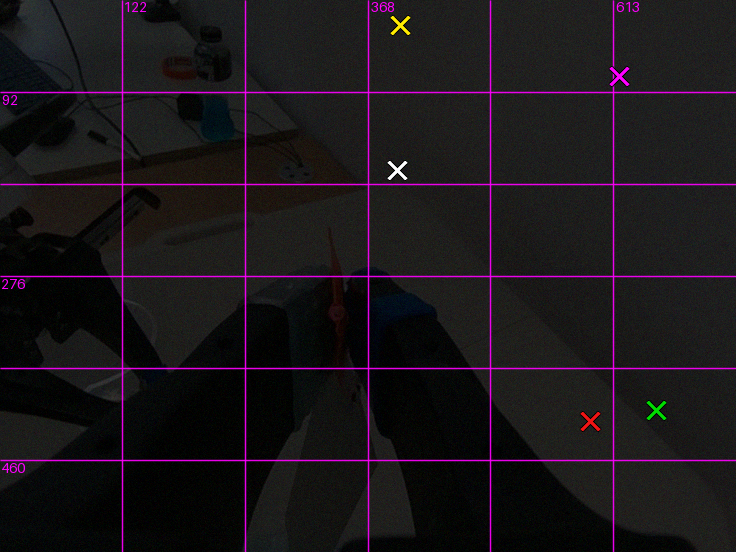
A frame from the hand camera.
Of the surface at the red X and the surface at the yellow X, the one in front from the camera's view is the surface at the red X.
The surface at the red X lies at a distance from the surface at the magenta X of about 14.5 in.
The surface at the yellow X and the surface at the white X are 9.6 in apart.
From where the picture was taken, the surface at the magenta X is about 21.5 in away.
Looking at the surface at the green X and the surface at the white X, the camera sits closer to the surface at the green X.
